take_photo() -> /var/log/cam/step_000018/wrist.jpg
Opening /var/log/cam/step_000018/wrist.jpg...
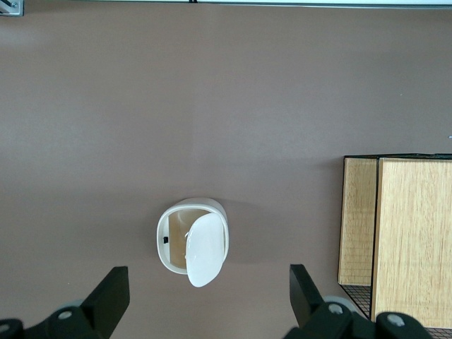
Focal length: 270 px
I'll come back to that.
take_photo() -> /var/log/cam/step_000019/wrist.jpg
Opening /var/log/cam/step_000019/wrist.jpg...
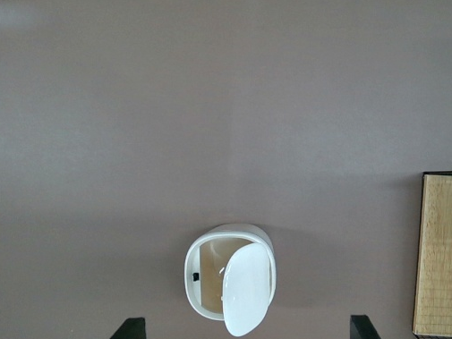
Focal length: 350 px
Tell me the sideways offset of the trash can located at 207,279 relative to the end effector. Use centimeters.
left: 9.0
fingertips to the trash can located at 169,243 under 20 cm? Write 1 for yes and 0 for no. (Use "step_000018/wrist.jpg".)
0
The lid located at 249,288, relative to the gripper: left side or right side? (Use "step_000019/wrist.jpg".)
left
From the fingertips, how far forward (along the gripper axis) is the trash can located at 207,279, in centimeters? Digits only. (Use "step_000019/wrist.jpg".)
34.1
